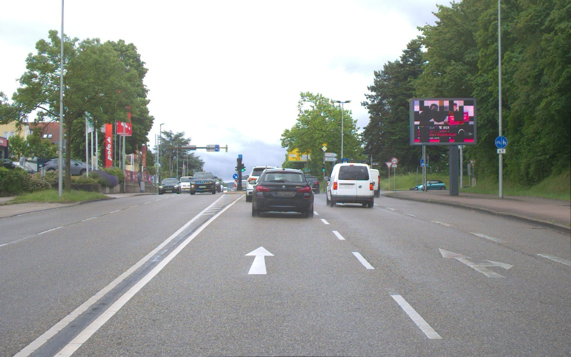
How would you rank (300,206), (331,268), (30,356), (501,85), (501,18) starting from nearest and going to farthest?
(30,356) → (331,268) → (300,206) → (501,18) → (501,85)

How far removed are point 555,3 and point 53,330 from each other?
45097mm

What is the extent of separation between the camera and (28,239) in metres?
21.3

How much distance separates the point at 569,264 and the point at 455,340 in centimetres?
802

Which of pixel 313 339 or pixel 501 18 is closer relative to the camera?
pixel 313 339

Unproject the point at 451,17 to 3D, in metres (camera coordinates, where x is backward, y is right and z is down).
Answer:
(-69.73, 11.48, -10.68)

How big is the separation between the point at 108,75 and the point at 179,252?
3944cm

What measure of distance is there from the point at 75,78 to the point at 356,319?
1825 inches

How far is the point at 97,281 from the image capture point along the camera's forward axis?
43.7 feet

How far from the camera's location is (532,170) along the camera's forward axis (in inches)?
2407

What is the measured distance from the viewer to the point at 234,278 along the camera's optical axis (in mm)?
13599

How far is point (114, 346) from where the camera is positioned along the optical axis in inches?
339

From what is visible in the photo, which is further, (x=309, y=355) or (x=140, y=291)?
(x=140, y=291)

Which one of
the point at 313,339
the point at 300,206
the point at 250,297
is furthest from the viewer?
the point at 300,206

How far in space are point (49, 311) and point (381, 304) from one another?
11.9 ft

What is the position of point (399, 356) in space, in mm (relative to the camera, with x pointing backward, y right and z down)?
(-8303, 944, 1466)

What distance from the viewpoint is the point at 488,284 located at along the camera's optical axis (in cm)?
1349

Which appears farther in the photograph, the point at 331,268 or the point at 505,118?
the point at 505,118

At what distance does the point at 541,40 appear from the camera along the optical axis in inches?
2060

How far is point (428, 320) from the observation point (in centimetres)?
1028

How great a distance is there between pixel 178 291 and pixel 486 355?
16.1ft

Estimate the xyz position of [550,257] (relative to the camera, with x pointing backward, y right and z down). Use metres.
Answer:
(-17.68, 4.62, 1.42)

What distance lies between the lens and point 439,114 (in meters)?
60.5
